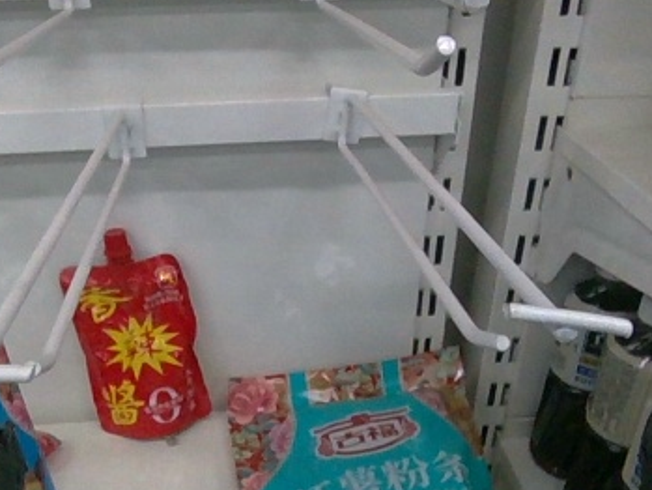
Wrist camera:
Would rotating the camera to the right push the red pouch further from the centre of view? yes
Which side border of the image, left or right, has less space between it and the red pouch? left
